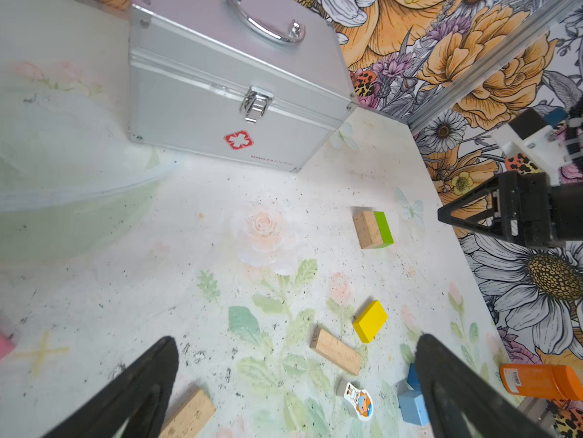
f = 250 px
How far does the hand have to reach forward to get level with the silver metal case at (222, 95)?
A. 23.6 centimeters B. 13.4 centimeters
A

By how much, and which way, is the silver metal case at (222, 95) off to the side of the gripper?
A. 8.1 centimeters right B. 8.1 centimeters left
B

